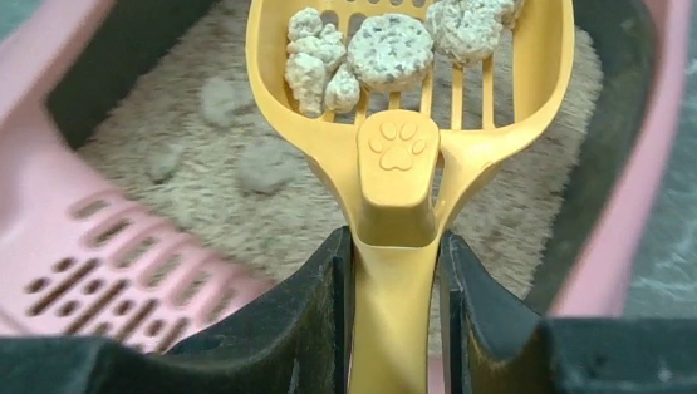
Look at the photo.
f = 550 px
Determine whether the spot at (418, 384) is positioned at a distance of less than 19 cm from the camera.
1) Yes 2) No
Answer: 1)
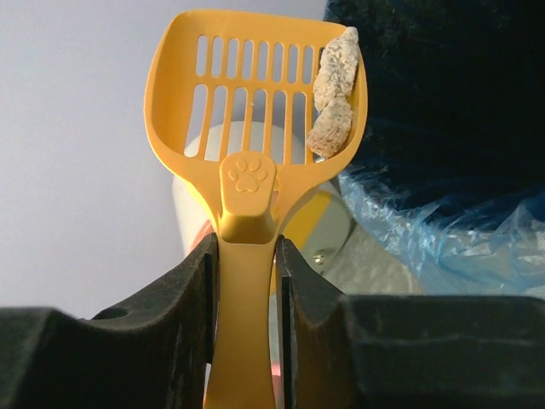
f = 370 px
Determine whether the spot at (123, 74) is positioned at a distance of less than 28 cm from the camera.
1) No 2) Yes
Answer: 1)
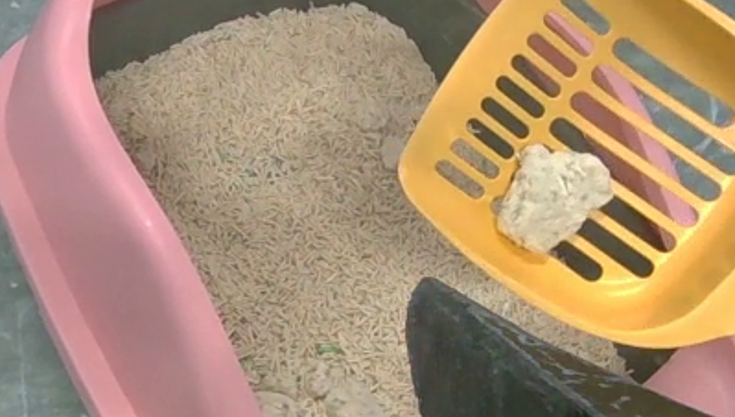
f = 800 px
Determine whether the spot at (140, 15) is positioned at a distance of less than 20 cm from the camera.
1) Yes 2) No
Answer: 2)
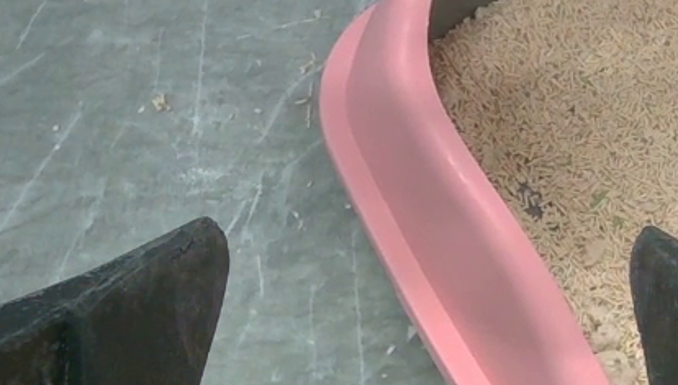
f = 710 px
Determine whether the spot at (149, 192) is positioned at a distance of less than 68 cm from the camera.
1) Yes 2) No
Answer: 1)
